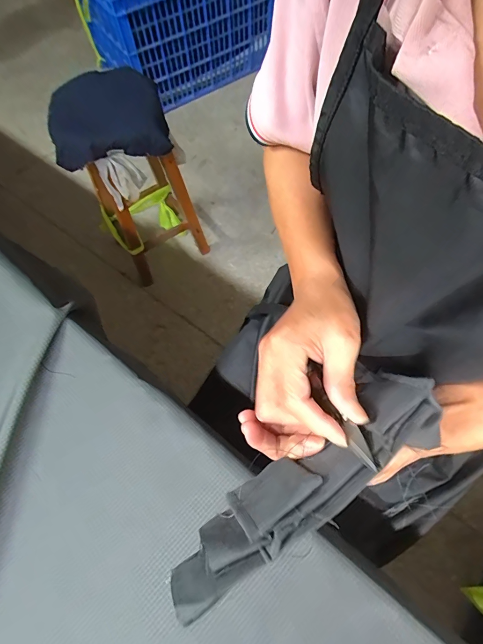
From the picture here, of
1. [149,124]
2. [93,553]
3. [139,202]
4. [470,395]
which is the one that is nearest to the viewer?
[470,395]

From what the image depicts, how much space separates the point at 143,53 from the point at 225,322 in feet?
3.637

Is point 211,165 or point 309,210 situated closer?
point 309,210

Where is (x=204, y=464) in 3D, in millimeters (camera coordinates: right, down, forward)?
(-36, 137, 333)

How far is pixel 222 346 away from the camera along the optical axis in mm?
1336

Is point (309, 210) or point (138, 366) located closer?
point (309, 210)

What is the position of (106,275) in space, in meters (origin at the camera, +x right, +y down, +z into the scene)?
(-0.559, -0.192, 1.435)

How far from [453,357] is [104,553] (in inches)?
12.73

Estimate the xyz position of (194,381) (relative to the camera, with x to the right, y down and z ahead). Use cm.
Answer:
(-17.1, 21.9, 127.8)

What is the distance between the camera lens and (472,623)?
34.76 inches

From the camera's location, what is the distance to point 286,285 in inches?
18.81

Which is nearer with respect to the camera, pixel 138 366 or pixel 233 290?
pixel 138 366

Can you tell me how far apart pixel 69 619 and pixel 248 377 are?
0.980 feet

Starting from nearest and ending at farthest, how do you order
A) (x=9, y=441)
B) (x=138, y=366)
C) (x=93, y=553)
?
1. (x=93, y=553)
2. (x=9, y=441)
3. (x=138, y=366)

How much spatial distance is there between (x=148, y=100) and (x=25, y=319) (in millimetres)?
675

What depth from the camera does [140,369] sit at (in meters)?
0.540

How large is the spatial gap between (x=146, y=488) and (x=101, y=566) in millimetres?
68

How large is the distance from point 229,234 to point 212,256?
14.5cm

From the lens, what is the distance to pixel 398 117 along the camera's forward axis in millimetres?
150

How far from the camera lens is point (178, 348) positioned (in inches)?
49.93

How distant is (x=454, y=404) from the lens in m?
0.250

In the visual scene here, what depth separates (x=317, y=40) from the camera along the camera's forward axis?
227 millimetres

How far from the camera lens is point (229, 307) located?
1.350m
